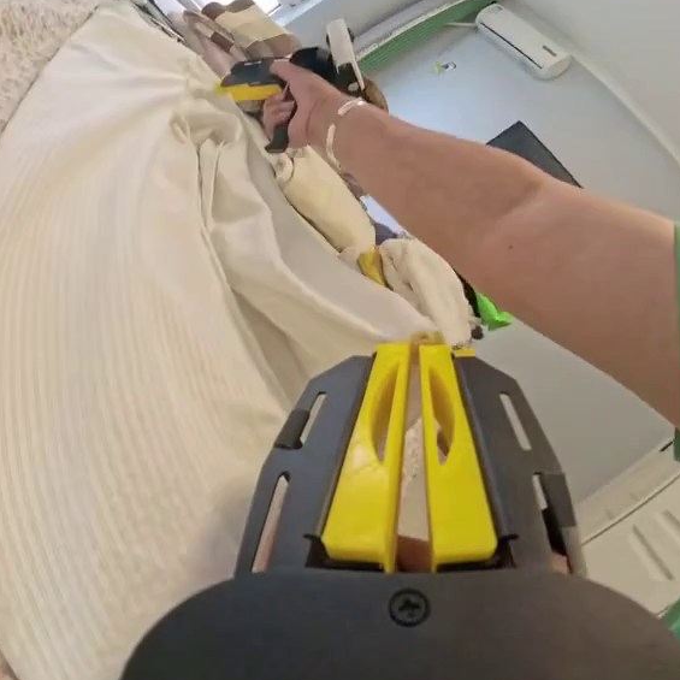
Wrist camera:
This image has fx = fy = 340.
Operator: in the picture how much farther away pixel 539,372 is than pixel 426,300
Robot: 1.59 m
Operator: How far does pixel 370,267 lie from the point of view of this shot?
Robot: 0.69 m
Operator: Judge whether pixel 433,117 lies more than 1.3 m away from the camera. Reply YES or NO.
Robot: YES
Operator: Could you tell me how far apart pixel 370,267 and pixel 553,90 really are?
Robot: 2.99 m
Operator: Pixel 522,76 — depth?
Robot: 2.19 m
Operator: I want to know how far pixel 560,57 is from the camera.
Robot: 1.90 m
